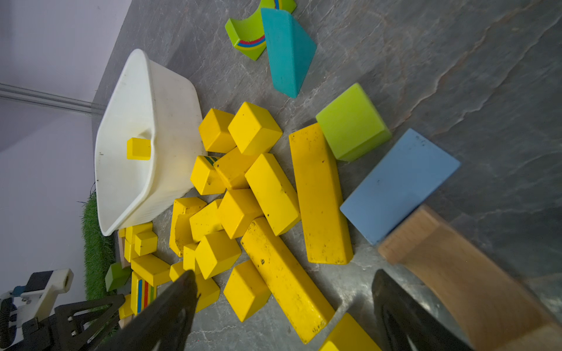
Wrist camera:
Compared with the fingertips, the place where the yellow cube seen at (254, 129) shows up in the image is higher.
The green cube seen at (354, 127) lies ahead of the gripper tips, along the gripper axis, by 4.6 centimetres.
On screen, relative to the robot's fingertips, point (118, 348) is lower.
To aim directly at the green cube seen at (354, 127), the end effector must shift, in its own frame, up.
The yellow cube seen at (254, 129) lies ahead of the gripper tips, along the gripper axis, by 9.2 centimetres.
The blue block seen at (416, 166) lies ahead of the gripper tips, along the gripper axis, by 3.2 centimetres.
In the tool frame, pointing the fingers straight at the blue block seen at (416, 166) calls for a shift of 7.0 centimetres right and 4.3 centimetres up.
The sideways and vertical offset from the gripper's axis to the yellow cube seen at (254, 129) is 2.3 centimetres left and 4.5 centimetres up.
